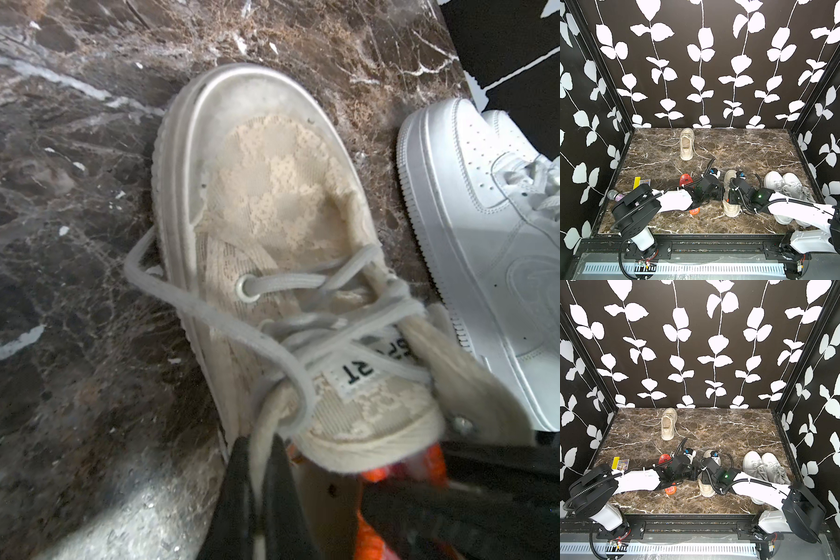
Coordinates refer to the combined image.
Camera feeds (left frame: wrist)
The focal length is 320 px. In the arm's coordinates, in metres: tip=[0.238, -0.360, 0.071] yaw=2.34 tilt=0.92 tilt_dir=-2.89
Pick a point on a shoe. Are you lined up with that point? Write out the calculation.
Shoe: at (276, 203)
Where the gripper would land, going straight down: (181, 425)
Offset right in the image ≈ 0.016 m
Offset up in the image ≈ 0.084 m
Image right, in the arm's axes = (cos(yaw), sin(yaw)) = (cos(2.34), sin(2.34)) = (-0.696, 0.718)
Image up, in the arm's axes = (-sin(yaw), cos(yaw)) = (-0.718, -0.696)
Move = offset right × image right + offset up × image up = 0.016 × (-0.696, 0.718) + 0.084 × (-0.718, -0.696) = (-0.071, -0.047) m
Goal = tip + move = (0.238, -0.360) + (-0.071, -0.047) = (0.167, -0.407) m
Distance to move = √((-0.071)² + (-0.047)²) = 0.085 m
Lined up (within 0.02 m)? 0.085 ≥ 0.02, so no
